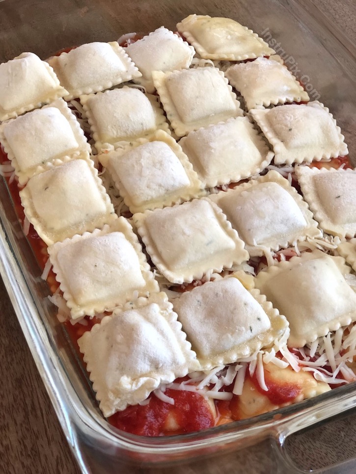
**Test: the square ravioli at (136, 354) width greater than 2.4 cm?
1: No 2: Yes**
2

